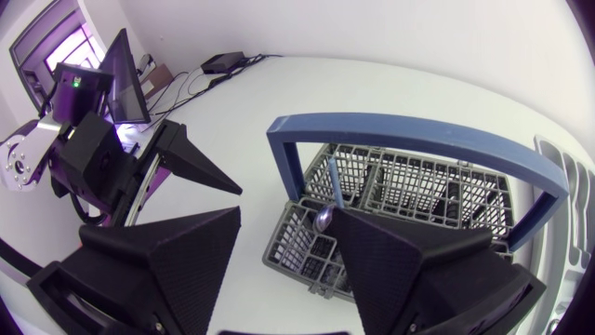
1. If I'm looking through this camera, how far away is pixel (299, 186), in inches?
Roughly 7 inches.
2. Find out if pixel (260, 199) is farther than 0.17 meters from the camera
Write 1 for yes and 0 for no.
1
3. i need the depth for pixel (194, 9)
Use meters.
Roughly 0.85 meters.
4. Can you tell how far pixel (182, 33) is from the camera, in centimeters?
Roughly 109 centimeters.
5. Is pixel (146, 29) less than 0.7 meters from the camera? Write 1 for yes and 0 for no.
0
